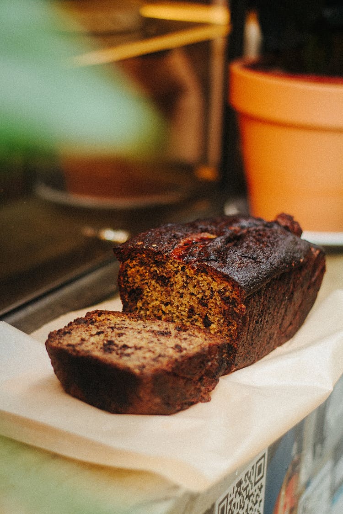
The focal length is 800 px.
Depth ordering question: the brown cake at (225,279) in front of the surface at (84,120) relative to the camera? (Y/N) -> Y.
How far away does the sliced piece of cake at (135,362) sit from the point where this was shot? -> Roughly 51.8 centimetres.
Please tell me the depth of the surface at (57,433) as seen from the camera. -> Roughly 50.1 centimetres.
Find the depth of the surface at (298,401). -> Roughly 53.8 centimetres.
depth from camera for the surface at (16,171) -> Roughly 71.6 centimetres.
